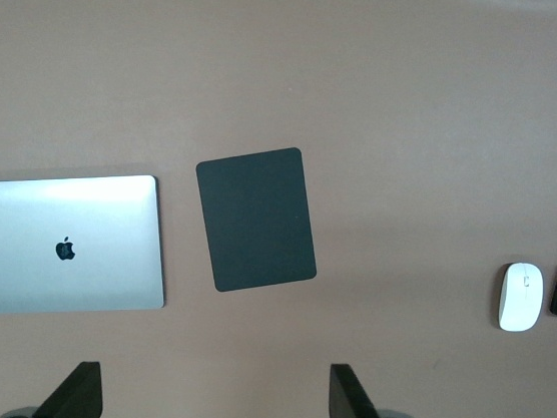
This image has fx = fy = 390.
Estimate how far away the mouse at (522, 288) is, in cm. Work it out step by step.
Actual size ≈ 11.2 cm
Edge pixels: (517, 331), (526, 262)
Apparent size = √((526 - 517)² + (331 - 262)²) = 70 px
Distance = focal length × actual size / apparent size = 390 × 11.2 / 70 = 62.4 cm
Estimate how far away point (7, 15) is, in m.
0.575
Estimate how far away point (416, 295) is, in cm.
62.9
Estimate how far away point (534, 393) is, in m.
0.651
